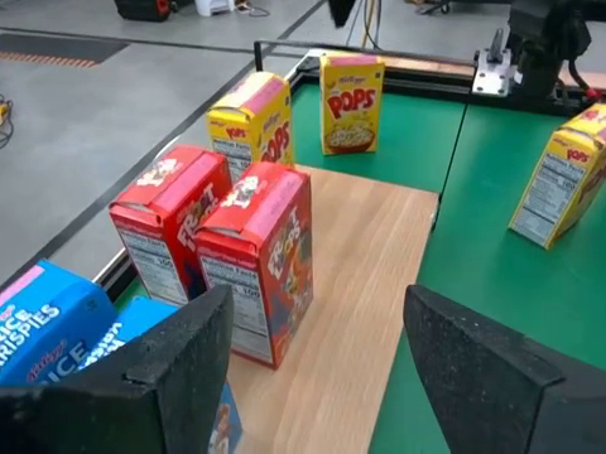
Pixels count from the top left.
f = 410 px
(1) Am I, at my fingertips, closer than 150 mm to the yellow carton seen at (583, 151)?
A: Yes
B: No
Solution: B
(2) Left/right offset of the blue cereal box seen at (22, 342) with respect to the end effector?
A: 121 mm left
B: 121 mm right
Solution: A
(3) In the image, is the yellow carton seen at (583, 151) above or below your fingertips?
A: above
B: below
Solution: A
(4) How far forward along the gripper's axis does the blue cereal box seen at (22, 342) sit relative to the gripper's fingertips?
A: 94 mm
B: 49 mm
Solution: B
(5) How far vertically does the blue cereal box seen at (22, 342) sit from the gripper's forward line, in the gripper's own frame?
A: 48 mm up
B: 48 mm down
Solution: B
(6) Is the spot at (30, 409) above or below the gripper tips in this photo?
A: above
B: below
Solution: B
